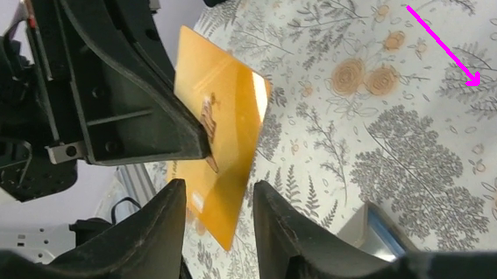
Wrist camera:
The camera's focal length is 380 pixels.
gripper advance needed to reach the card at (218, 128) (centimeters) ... 2
